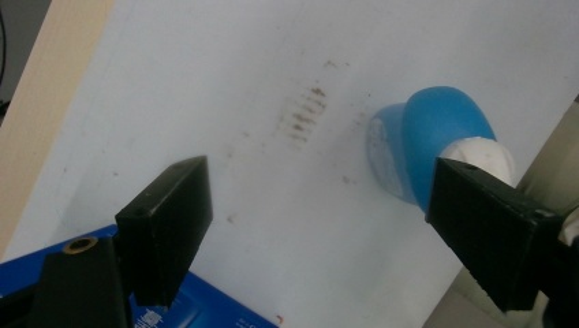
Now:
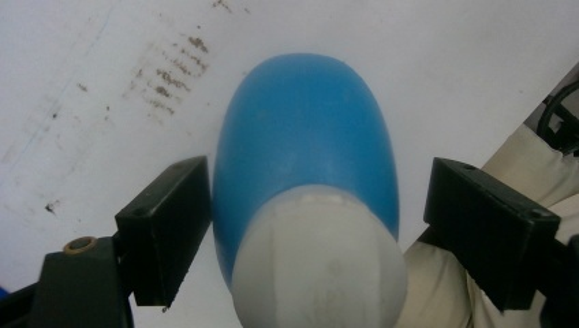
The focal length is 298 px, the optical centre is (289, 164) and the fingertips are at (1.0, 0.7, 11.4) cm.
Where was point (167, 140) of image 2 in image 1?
[304, 159]
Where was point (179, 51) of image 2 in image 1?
[306, 99]
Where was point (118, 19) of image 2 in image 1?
[264, 87]
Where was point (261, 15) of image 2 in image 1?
[357, 65]
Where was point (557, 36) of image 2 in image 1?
out of view
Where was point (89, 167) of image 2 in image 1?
[254, 187]
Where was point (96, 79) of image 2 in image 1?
[254, 128]
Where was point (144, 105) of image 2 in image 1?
[286, 139]
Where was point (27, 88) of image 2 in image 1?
[213, 141]
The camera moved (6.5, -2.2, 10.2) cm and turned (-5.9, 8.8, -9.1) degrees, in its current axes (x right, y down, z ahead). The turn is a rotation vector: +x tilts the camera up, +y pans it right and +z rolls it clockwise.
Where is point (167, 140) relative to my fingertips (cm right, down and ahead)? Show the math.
Same point in image 1: (304, 159)
Lens distortion: small
With the camera's turn undone = (304, 159) rotated by (5.9, -8.8, 9.1) degrees = (261, 127)
Shift in x = 261 - 167 = 94 px
Pixels from centre = 261 - 289 = -28 px
Depth = (focal length · move right - pixels from centre · move ahead) / shift = (298 · 6.5 - (-28) · 10.2) / 94 = (1937 - (-285.6)) / 94 = 2222.6 / 94 = 23.6 cm
Right of the camera = (x - centre x) · depth / focal length = (167 - 289) · 23.6 / 298 = -9.7 cm
Down from the camera = (y - centre y) · depth / focal length = (140 - 164) · 23.6 / 298 = -1.9 cm
From the fingertips = (right, down, depth) - fingertips = (-9.7, -1.9, 23.6) - (1.0, 0.7, 11.4) = (-10.7, -2.6, 12.2) cm
Between the fingers? no
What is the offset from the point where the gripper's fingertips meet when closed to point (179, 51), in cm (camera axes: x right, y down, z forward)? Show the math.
Same point in image 1: (306, 99)
Lens distortion: small
With the camera's turn undone = (306, 99) rotated by (5.9, -8.8, 9.1) degrees = (273, 66)
Shift in x = 273 - 179 = 94 px
Pixels from centre = 273 - 289 = -16 px
Depth = (focal length · move right - pixels from centre · move ahead) / shift = (298 · 6.5 - (-16) · 10.2) / 94 = (1937 - (-163.2)) / 94 = 2100.2 / 94 = 22.3 cm
Right of the camera = (x - centre x) · depth / focal length = (179 - 289) · 22.3 / 298 = -8.2 cm
Down from the camera = (y - centre y) · depth / focal length = (51 - 164) · 22.3 / 298 = -8.5 cm
From the fingertips = (right, down, depth) - fingertips = (-8.2, -8.5, 22.3) - (1.0, 0.7, 11.4) = (-9.2, -9.2, 10.9) cm
Between the fingers? no
